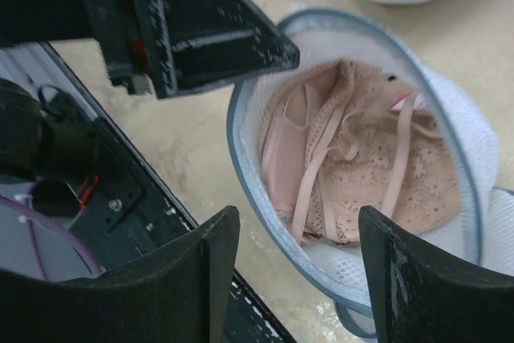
> how far is the laundry bag at (345, 58) off the gripper centerline, left or right in millimetres?
right 30
> Distance of the laundry bag at (345, 58) from the lens in millimetres? Just the number.
213
